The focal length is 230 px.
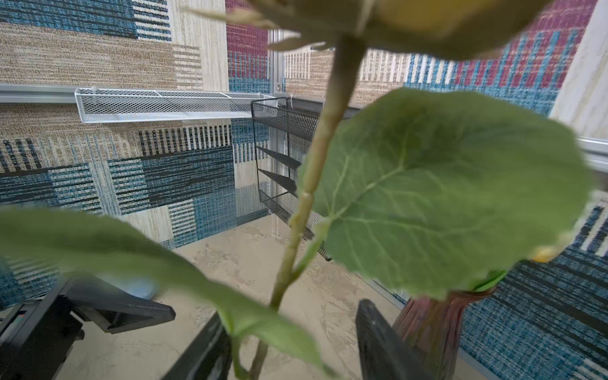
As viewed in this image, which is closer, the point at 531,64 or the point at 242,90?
the point at 531,64

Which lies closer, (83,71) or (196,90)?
(83,71)

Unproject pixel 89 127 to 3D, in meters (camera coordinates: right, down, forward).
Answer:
(-0.489, -0.133, 0.498)

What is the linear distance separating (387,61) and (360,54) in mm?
474

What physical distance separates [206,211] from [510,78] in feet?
2.56

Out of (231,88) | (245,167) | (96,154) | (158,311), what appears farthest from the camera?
(245,167)

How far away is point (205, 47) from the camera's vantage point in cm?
59.1

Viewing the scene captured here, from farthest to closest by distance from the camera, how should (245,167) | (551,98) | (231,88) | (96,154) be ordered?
(245,167) → (231,88) → (96,154) → (551,98)

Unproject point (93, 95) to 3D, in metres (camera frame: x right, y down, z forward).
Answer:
(-0.428, -0.179, 0.443)

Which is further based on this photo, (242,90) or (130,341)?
(242,90)

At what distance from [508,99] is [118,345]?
2.480 ft

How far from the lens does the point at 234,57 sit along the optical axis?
646 millimetres

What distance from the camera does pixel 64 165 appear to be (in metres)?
0.49

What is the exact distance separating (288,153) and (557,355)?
2.268 ft

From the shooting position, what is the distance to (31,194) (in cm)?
47.5

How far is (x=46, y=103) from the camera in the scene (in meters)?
0.44

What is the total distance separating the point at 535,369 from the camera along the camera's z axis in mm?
393

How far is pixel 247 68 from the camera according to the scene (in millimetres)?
681

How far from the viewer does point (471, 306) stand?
45.0cm

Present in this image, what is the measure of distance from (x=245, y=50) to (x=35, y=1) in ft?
1.38

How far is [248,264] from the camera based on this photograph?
61.1 cm

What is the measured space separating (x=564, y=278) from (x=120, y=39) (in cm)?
90.7

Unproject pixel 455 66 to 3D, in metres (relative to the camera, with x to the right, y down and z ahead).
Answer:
(0.248, -0.190, 0.377)
